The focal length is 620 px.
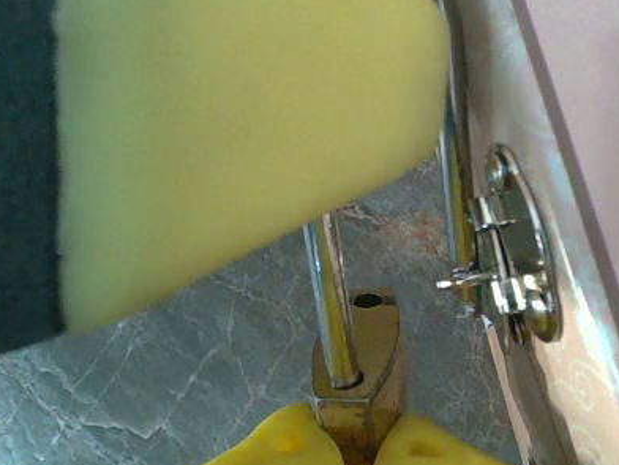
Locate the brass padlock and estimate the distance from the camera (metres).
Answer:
(365,356), 0.089 metres

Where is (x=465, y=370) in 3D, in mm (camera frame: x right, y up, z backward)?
(35, -31, -138)

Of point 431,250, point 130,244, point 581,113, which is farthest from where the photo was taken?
point 431,250

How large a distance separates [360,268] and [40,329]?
0.11 m

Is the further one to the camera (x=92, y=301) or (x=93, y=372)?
(x=93, y=372)

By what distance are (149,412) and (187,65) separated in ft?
0.40

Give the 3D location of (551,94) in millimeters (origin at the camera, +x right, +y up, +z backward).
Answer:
(24, 14, -59)

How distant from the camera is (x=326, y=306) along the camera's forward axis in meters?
0.08

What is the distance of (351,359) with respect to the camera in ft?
0.28

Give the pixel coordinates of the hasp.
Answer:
[512,241]

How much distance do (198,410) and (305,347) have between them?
0.03 m

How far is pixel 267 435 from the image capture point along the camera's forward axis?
8.5cm

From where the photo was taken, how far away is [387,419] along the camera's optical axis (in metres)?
0.09

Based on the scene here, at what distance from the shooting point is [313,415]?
89mm

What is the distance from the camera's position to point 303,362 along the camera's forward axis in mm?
144

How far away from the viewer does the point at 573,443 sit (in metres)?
0.07

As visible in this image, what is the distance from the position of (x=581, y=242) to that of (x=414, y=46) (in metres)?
0.03

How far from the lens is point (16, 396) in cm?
15.2

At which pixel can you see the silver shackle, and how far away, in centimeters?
(330, 271), 8.1 centimeters
